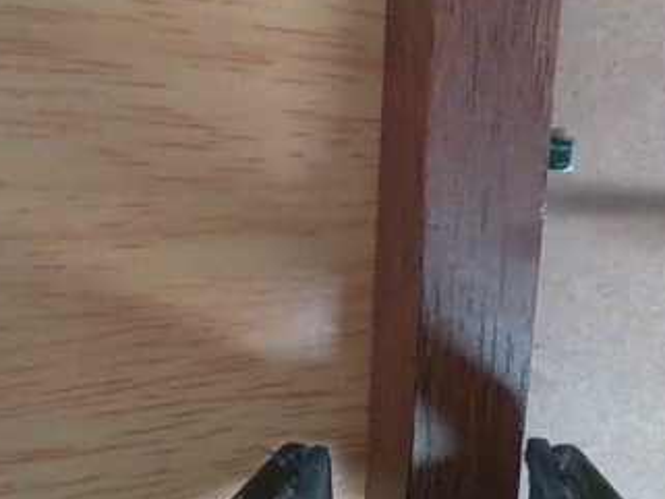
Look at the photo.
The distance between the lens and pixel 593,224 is 0.103 metres.
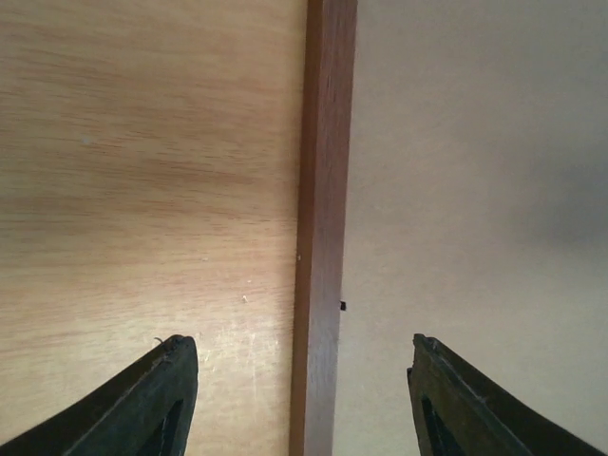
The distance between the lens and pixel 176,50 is 0.135 metres.
